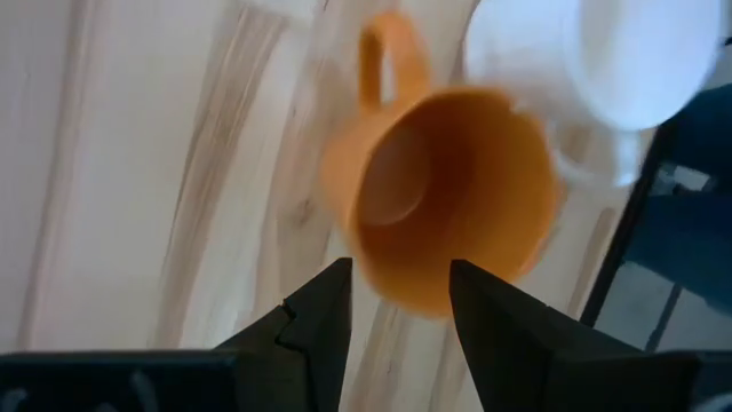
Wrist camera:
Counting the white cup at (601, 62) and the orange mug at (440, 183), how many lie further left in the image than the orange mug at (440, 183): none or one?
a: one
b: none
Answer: b
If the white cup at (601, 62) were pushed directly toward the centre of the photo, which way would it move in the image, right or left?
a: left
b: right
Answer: a
